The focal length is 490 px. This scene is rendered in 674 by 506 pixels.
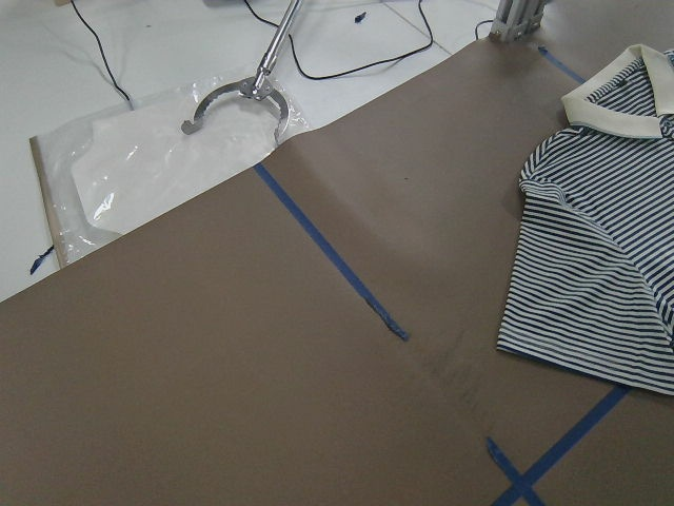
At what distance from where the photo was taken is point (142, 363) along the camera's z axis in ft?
1.421

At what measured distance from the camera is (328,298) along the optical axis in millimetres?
463

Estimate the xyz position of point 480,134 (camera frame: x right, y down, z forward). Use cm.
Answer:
(16.6, -14.0, 56.7)

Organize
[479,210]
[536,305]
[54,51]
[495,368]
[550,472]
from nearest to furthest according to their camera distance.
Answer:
[550,472], [495,368], [536,305], [479,210], [54,51]

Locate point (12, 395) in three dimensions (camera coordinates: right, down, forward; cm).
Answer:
(-27.9, 12.0, 41.8)

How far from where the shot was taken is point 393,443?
0.399 meters

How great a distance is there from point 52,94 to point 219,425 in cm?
61.9

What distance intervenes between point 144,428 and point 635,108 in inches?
24.86

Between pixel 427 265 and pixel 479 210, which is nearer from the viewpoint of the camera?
pixel 427 265

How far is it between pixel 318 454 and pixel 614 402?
10.00 inches

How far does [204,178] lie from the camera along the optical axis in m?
0.659

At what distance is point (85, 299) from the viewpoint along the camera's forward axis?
46.3cm

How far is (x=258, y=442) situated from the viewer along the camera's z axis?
39.9cm

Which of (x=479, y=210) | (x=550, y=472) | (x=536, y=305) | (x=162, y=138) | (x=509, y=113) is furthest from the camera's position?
(x=162, y=138)

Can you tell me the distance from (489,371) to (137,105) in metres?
0.621

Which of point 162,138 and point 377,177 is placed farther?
point 162,138

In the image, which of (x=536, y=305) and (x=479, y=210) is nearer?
(x=536, y=305)

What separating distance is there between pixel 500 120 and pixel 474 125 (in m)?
0.033

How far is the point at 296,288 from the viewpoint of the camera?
46.9cm

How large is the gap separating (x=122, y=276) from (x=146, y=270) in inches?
0.91

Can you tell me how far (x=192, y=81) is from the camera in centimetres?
76.0

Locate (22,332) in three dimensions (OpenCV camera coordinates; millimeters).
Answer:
(-288, 70, 447)

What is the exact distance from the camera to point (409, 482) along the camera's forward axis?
1.261 ft
